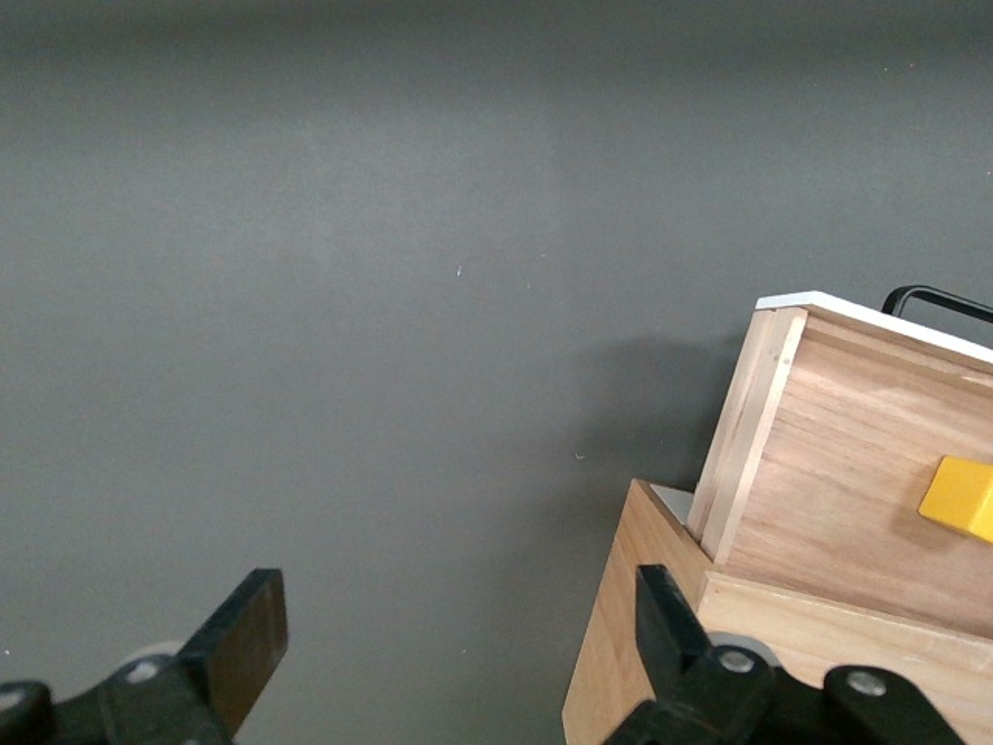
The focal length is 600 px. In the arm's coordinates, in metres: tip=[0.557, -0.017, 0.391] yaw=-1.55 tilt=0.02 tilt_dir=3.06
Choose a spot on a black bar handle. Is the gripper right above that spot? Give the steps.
Black bar handle: at (925, 294)
Where the gripper would land: (491, 399)
Error right in the image ≈ 0.305 m
Error up in the image ≈ 0.088 m
Image right, in the arm's axes = (cos(yaw), sin(yaw)) = (cos(-1.55), sin(-1.55)) = (0.021, -1.000)
Image up, in the arm's axes = (-sin(yaw), cos(yaw)) = (1.000, 0.021)
Move = error right · image right + error up · image up = 0.305 · (0.021, -1.000) + 0.088 · (1.000, 0.021) = (0.094, -0.303) m
New position = tip + move = (0.557, -0.017) + (0.094, -0.303) = (0.651, -0.320) m
Length of the move = √(0.094² + (-0.303)²) = 0.317 m
Lined up (within 0.02 m)? 0.317 ≥ 0.02, so no
